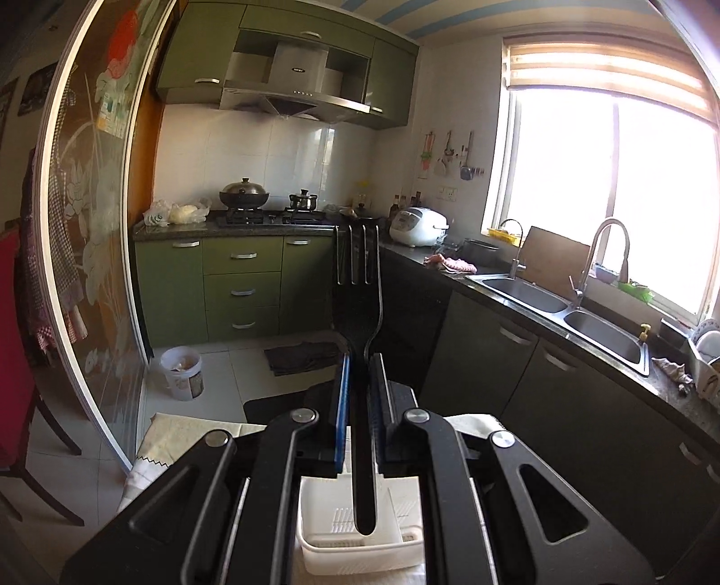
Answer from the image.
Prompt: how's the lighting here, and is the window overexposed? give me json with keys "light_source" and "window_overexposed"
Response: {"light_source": "daylight from the window", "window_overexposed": true}

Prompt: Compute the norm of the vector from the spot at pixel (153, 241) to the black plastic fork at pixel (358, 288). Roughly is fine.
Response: 1.5 m

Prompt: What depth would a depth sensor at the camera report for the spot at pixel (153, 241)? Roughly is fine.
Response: 1.1 m

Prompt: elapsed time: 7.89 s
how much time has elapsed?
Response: 7.89 seconds

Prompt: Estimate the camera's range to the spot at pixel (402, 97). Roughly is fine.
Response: 1.6 m

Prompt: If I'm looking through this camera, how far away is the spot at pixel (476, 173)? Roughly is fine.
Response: 1.4 m

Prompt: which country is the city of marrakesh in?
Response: marrakesh is in morocco.

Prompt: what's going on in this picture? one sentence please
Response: a black gripper holds up a black fork over a white plastic container in a kitchen with green cabinets, a stove and a double sink by a bright window.

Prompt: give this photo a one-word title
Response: kitchen

